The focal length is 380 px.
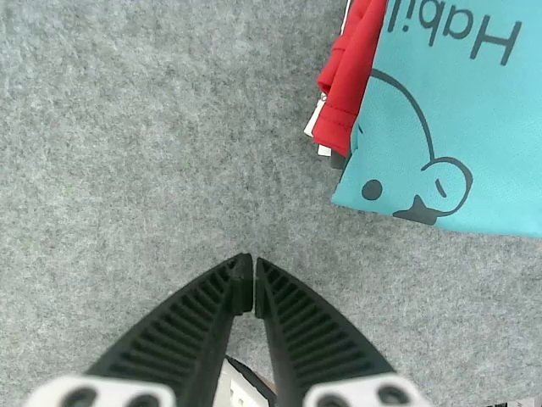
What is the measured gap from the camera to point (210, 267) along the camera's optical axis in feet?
0.84

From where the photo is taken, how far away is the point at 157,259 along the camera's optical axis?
253 mm

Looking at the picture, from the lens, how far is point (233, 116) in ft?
0.77

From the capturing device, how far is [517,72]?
6.76 inches

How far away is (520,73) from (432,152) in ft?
0.17

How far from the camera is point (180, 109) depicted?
23.2cm

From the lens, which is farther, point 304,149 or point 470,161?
point 304,149

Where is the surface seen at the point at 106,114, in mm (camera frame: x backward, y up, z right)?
(-231, 54, -104)

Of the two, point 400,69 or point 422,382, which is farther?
point 422,382

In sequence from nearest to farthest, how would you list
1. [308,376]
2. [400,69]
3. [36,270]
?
[308,376] < [400,69] < [36,270]

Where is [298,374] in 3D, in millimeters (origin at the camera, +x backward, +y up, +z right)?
(-83, -37, 4)

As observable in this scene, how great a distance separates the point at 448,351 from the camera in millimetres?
281

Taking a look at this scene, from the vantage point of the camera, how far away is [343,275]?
0.26 metres

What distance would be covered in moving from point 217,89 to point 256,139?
0.123 ft

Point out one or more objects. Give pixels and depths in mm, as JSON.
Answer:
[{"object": "teal shirt", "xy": [449, 110], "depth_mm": 177}, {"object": "red shirt", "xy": [351, 68], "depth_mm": 183}]

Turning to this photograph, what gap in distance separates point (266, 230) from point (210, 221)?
0.04 m

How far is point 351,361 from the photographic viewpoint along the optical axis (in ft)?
0.28

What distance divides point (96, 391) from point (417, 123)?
0.16 m
